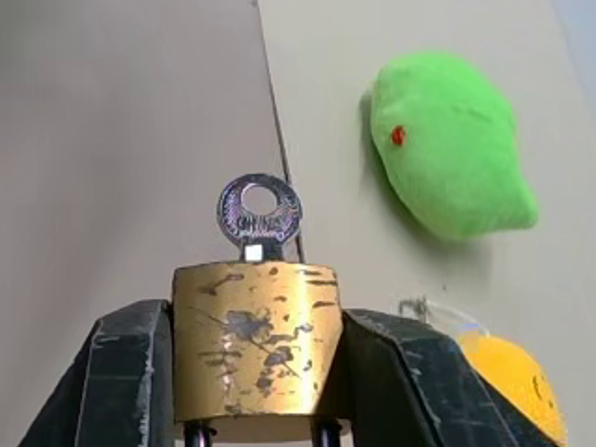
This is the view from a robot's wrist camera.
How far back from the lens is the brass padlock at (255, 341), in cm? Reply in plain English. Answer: From the viewpoint of this photo, the brass padlock at (255, 341) is 9.3 centimetres away.
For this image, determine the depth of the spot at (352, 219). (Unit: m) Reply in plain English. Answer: Relative to the camera, the spot at (352, 219) sits at a depth of 0.319 metres.
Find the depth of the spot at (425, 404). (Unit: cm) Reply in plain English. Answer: The camera is separated from the spot at (425, 404) by 7.4 centimetres.
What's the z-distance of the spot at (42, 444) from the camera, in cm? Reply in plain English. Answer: The camera sees the spot at (42, 444) at a depth of 6.7 centimetres.
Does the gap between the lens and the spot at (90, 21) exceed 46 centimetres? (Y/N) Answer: N
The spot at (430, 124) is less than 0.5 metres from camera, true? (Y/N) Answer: Y
